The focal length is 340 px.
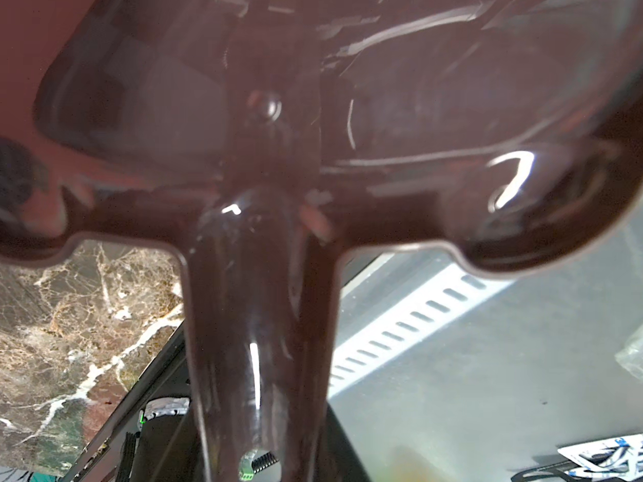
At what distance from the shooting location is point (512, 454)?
0.376 metres

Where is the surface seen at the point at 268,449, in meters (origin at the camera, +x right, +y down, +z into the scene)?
(-0.008, 0.028, 0.051)

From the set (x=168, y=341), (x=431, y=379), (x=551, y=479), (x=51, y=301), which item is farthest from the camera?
(x=551, y=479)

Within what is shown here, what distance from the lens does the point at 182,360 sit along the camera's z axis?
0.206m

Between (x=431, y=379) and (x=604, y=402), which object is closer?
(x=431, y=379)

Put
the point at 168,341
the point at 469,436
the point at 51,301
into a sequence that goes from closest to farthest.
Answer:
the point at 51,301, the point at 168,341, the point at 469,436

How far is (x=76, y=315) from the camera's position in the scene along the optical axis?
7.16 inches

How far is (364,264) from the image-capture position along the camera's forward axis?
179 mm

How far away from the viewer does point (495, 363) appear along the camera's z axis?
25.4cm

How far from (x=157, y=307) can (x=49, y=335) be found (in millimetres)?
79

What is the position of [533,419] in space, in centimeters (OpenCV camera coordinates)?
(16.5, 13.3, 32.1)

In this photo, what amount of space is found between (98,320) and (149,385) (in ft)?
0.243

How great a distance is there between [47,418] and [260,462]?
333mm

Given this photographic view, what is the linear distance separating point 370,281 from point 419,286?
0.084 ft

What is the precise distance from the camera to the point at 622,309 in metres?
0.223

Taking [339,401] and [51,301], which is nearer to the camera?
[51,301]

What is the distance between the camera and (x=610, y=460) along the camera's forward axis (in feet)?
1.268

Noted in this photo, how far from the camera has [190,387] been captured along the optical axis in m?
0.230

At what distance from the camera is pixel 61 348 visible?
20.2 cm

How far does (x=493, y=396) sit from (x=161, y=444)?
239 mm

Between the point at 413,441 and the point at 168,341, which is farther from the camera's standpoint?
the point at 413,441

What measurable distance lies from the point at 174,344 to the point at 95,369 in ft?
0.235

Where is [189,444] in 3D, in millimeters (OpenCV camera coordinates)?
(-27, 38, 68)
